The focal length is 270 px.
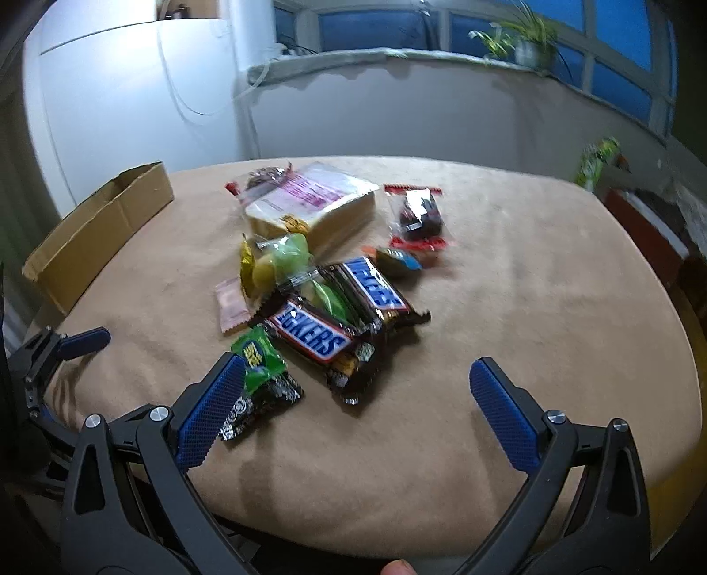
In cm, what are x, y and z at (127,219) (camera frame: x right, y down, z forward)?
(-29.4, -7.8, 25.4)

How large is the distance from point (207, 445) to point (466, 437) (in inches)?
4.45

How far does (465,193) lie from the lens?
28.0cm

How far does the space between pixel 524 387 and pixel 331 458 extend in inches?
4.32

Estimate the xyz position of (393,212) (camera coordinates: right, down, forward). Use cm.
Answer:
(3.4, -5.9, 23.6)

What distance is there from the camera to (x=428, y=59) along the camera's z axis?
523mm

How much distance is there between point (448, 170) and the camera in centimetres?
32.6

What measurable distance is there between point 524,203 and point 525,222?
4.8 centimetres

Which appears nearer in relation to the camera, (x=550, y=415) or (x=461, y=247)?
(x=550, y=415)

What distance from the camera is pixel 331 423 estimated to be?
120mm

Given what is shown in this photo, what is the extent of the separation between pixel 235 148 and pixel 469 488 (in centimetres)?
91.4

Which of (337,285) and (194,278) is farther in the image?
(194,278)

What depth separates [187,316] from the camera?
0.565ft

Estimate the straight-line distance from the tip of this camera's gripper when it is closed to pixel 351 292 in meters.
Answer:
0.042

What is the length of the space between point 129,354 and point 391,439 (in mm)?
190

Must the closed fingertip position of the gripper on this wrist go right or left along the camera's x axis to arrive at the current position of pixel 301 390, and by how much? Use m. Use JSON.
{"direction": "left", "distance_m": 0.029}

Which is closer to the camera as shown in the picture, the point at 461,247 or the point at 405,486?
the point at 405,486

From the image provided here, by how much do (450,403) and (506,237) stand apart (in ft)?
0.547

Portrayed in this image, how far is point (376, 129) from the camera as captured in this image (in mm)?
692

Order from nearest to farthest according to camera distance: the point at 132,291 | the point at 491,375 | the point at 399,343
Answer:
the point at 491,375, the point at 399,343, the point at 132,291

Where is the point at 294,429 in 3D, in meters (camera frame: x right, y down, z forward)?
(-0.030, 0.074, 0.118)

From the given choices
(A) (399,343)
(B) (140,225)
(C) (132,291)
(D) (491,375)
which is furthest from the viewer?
(B) (140,225)

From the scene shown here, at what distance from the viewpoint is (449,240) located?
219mm

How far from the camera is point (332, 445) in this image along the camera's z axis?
0.112 meters

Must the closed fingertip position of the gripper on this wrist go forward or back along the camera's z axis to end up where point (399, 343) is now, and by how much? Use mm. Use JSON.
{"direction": "forward", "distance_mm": 23}

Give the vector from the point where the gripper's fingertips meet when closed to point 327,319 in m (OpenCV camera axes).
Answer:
(-0.015, -0.016, 0.012)

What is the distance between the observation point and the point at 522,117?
0.564m
